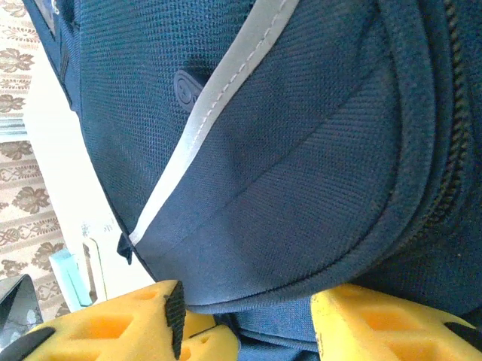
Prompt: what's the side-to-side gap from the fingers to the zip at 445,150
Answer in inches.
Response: Right 1.6 inches.

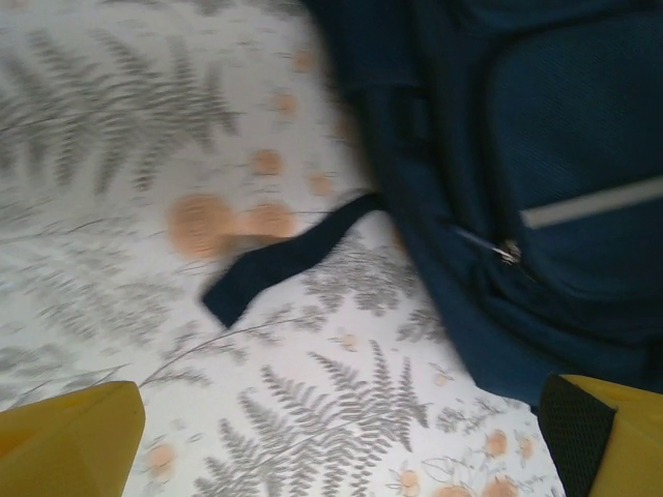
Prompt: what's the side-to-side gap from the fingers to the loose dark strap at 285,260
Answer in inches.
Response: Left 1.2 inches.

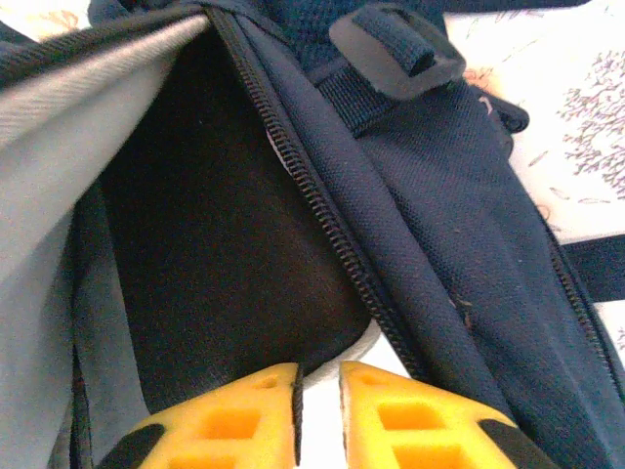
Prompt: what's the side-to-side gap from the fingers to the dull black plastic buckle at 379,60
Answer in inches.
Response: Right 0.7 inches.

